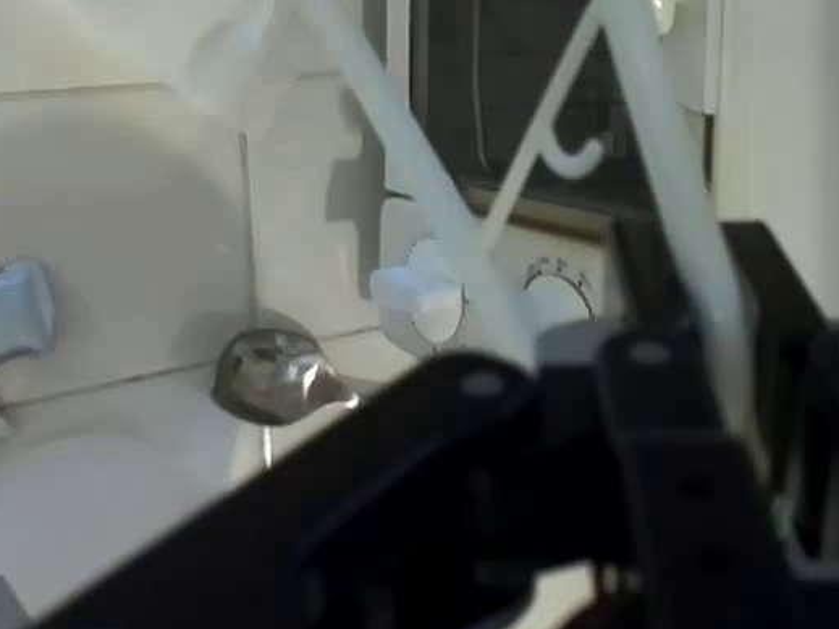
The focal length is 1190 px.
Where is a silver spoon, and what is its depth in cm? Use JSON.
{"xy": [274, 372], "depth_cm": 46.0}
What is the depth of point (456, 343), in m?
0.436
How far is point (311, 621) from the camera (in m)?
0.092
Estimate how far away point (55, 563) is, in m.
0.349
